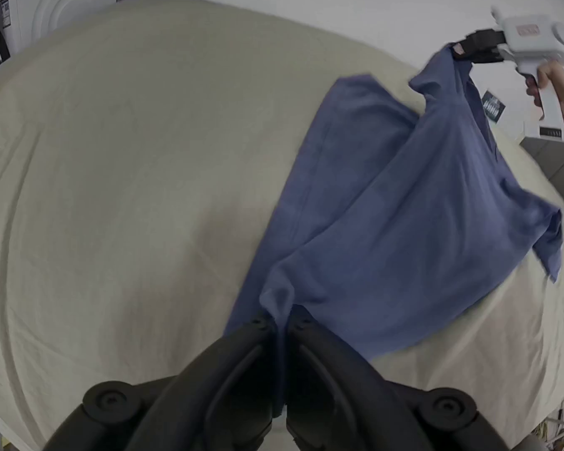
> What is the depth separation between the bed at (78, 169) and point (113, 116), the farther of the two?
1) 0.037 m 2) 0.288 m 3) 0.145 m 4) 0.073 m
1
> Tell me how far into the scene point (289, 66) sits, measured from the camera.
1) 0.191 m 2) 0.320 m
2
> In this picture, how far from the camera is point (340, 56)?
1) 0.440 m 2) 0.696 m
1
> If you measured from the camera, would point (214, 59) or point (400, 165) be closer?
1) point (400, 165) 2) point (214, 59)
1
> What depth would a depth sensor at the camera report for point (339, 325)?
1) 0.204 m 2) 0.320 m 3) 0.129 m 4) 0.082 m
3
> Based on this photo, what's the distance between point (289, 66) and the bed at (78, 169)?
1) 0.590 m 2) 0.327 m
2
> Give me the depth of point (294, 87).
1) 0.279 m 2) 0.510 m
1
